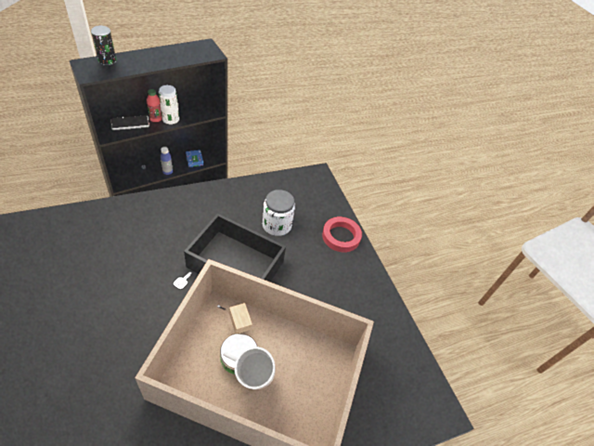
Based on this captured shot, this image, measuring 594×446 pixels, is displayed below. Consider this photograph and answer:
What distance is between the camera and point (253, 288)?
1030mm

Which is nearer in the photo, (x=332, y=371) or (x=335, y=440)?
(x=335, y=440)

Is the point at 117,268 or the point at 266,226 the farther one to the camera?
the point at 266,226

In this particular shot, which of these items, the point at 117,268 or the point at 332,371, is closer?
the point at 332,371

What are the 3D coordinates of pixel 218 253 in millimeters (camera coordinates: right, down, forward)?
(-210, 81, 1183)

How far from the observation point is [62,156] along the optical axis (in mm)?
2504

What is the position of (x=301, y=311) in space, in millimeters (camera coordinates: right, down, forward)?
(10, 206, 1031)

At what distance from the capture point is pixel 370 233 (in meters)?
2.41

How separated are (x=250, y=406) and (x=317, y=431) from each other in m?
0.15

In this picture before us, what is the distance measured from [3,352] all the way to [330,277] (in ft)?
2.52

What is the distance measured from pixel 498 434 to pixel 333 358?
3.915ft

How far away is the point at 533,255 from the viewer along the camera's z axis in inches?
71.94

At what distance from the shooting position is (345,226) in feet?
4.24

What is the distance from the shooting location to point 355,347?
3.463 ft

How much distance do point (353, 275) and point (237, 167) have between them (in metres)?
1.58

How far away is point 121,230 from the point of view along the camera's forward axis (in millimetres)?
1195

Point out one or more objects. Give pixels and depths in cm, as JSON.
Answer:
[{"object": "bin", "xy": [235, 249], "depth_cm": 119.7}, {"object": "mug", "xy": [253, 367], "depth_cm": 95.3}, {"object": "block", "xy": [239, 318], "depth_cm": 99.8}]

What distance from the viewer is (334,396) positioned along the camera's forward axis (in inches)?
38.39
